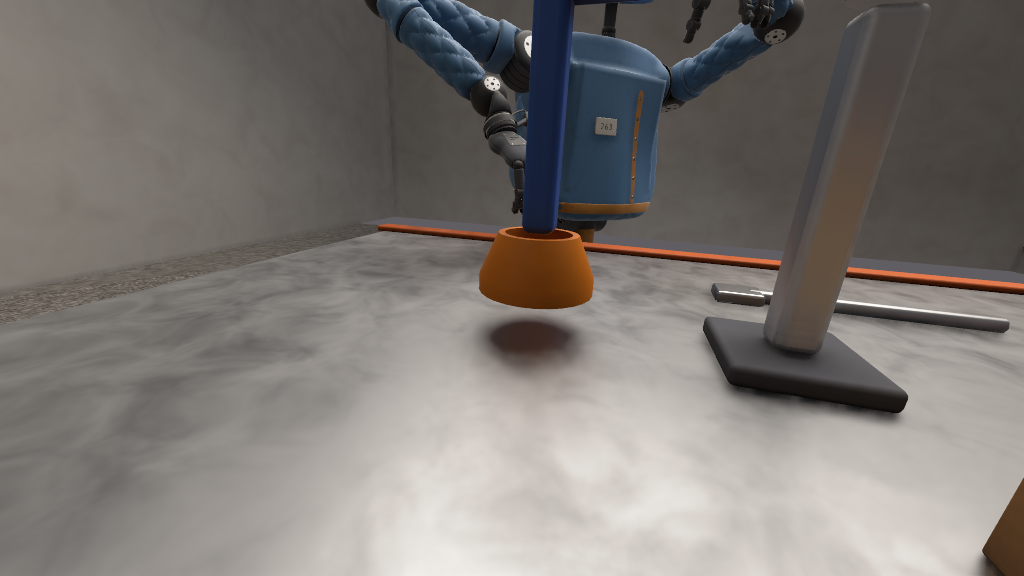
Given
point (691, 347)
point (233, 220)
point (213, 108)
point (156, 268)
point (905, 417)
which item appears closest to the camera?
point (905, 417)

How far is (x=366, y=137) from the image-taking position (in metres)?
6.068

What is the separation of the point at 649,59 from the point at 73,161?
4.187 metres

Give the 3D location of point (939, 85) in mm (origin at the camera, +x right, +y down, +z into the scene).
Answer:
(5155, -2442, 4554)

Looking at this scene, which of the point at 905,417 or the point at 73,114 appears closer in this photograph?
the point at 905,417

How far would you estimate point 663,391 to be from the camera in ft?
0.904

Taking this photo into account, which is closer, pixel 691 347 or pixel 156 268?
pixel 691 347

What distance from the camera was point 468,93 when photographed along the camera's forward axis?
0.722 m

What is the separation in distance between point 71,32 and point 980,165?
30.294ft

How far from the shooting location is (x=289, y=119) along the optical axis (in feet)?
15.306

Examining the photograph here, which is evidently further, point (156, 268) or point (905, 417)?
point (156, 268)

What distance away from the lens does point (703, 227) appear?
224.70 inches

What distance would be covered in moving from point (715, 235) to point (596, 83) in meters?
5.575

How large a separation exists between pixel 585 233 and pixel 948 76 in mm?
6467

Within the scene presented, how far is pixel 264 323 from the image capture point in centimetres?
35.6

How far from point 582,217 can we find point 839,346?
0.733m

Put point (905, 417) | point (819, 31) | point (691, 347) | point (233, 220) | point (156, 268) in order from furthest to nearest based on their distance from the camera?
point (819, 31), point (233, 220), point (156, 268), point (691, 347), point (905, 417)

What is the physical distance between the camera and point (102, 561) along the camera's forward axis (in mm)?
145

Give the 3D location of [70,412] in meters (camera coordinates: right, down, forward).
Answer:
(-0.263, 0.074, 0.225)

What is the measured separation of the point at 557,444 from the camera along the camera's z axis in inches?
8.57

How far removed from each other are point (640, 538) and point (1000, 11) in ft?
24.678

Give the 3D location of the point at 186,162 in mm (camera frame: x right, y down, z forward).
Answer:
(-3133, -1208, 3635)

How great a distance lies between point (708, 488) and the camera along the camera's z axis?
19.2cm
